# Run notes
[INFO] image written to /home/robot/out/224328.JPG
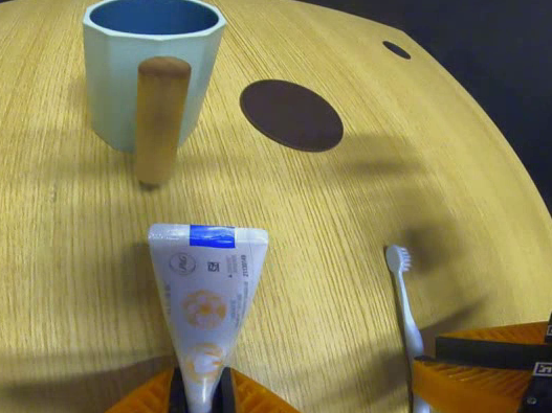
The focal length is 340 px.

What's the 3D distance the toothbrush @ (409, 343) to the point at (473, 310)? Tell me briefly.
Somewhere around 0.092 meters.
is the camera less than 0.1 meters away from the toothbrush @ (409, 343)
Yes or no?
no
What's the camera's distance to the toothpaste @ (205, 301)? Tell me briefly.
Close to 0.129 meters.
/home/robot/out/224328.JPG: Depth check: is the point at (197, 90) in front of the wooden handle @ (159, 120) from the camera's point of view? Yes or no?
no
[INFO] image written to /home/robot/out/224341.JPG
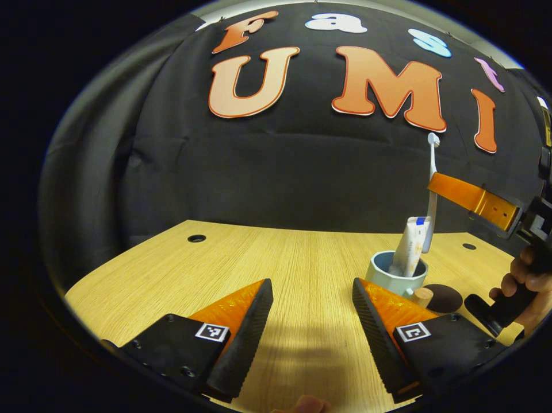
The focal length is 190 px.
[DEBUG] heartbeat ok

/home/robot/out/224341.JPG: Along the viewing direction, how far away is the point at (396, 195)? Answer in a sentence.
The depth is 0.486 meters.
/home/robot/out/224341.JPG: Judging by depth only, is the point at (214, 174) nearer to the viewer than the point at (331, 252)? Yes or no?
no
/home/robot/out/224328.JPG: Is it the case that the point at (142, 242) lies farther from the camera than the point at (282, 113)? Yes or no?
no
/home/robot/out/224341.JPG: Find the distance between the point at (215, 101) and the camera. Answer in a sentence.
The depth is 0.503 meters.
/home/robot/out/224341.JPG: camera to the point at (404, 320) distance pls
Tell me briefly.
0.064 meters or so.
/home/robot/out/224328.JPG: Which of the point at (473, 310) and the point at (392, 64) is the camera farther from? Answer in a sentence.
The point at (392, 64) is more distant.
